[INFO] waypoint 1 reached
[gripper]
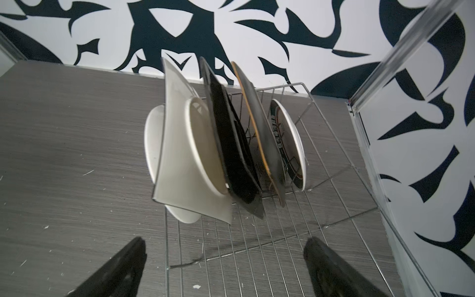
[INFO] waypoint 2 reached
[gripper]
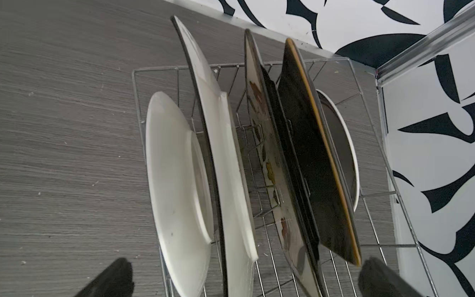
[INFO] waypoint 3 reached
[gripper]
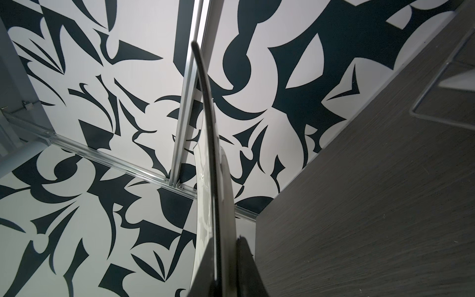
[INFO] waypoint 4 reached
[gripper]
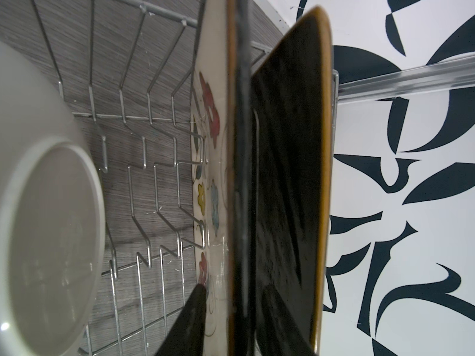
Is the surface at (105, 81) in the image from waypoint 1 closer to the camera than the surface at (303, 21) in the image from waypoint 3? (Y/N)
N
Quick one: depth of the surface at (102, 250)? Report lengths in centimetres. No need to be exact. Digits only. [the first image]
32
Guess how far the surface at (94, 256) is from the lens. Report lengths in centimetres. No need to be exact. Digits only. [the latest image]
15
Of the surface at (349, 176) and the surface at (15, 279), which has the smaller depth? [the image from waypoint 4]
surface at (15, 279)
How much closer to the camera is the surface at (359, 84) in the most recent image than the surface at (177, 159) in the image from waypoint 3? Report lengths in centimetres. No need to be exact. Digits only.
16
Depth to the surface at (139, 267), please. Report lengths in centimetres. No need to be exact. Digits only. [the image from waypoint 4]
24
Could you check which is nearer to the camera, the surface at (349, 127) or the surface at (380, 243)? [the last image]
surface at (380, 243)
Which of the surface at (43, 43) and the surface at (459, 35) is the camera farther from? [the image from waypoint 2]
surface at (459, 35)
